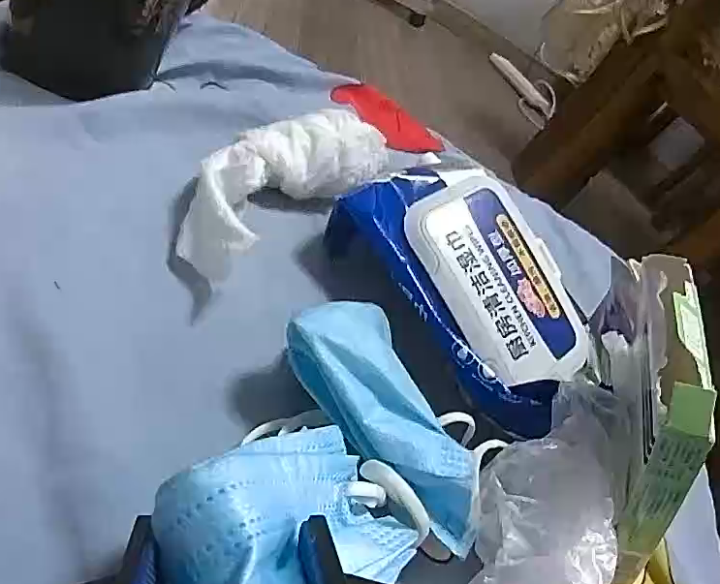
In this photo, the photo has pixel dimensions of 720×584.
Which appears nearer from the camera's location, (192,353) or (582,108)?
(192,353)

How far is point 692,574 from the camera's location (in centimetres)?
26.6

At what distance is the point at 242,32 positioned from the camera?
32.8cm

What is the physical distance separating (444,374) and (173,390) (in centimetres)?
11.8

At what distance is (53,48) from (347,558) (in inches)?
9.04

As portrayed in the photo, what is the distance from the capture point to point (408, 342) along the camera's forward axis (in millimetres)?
247

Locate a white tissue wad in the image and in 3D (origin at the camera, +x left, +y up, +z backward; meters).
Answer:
(297, 157), at (0.026, 0.059, -0.255)

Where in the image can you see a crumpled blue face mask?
(239,535)

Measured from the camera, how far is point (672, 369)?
160 mm

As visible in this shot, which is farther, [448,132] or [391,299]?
[448,132]

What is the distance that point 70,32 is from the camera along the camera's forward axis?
0.703ft

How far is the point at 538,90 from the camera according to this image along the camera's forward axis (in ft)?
5.338

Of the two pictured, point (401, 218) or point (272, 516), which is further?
point (401, 218)

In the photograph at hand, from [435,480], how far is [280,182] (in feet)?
0.479

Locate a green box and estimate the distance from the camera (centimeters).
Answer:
[672, 419], 15.0 centimeters

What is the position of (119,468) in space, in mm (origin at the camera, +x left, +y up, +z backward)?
(65, -48, -148)

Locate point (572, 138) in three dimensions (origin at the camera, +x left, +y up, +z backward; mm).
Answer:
(-372, 270, -965)

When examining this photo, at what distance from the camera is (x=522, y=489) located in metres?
0.168

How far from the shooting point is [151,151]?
0.238m

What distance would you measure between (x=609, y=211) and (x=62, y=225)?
138.8 centimetres
